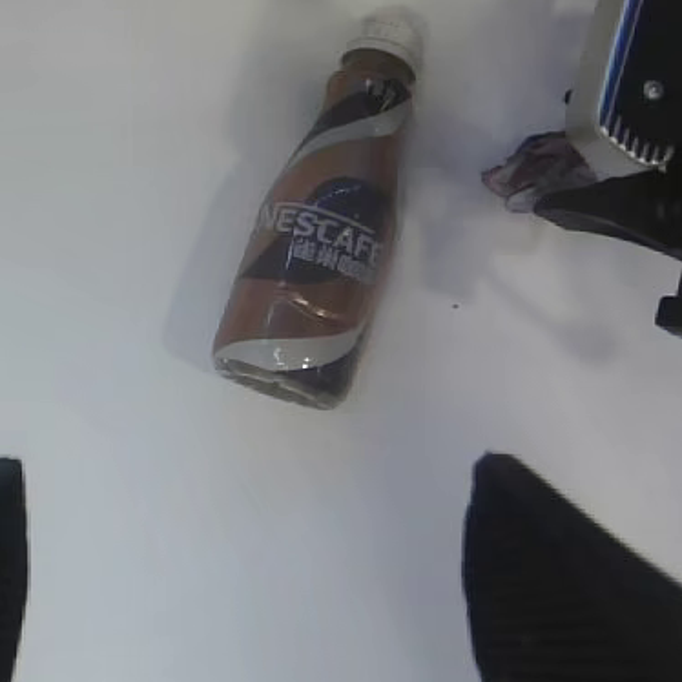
how far do I still have to push forward to be even with the bottle at column 309, row 285
Give it in centimetres. Answer: 21.8 cm
Relative to the hand, does the bottle at column 309, row 285 fall on the left or right? Answer: right
